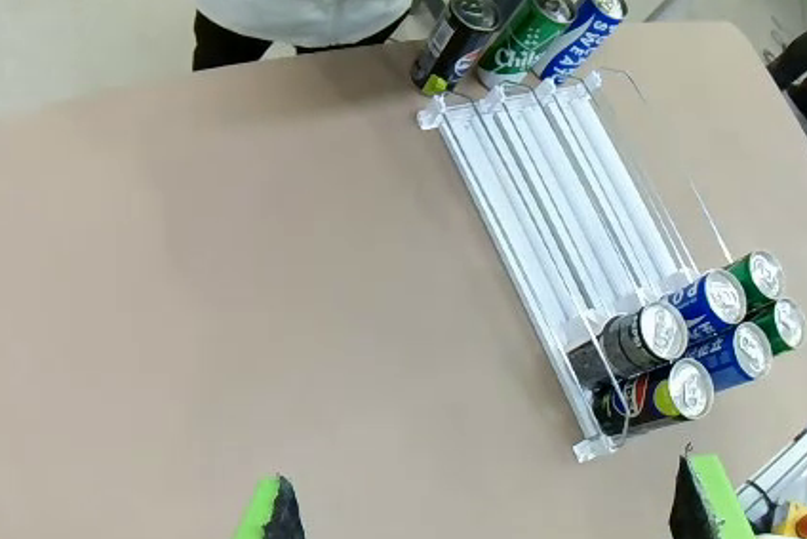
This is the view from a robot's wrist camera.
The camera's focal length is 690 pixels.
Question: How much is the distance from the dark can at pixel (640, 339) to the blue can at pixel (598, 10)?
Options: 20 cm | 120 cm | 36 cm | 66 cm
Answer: 36 cm

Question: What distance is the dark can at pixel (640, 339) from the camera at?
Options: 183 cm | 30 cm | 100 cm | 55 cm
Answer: 55 cm

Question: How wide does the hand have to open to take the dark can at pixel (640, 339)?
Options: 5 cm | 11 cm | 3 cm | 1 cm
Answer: 5 cm

